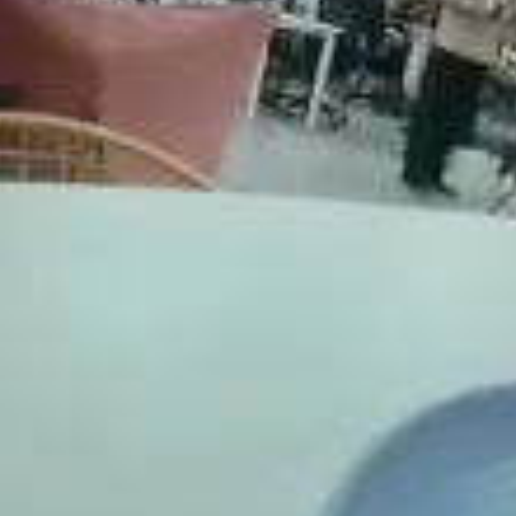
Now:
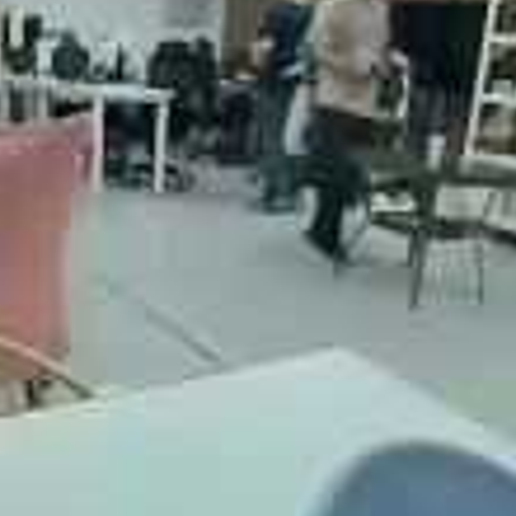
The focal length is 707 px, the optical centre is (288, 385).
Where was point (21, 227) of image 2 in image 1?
[193, 106]
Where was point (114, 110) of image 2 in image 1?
[281, 38]
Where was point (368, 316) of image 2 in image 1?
hidden
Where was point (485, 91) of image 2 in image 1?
out of view
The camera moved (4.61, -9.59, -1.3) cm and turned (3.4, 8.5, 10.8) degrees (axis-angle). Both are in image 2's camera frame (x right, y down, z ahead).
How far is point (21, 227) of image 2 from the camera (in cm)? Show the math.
In image 1: (193, 106)
Lens distortion: too large to triangulate
Estimated depth ≈ 133.7 cm
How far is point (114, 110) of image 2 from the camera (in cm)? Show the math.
In image 1: (281, 38)
Lens distortion: too large to triangulate
Estimated depth ≈ 512.5 cm
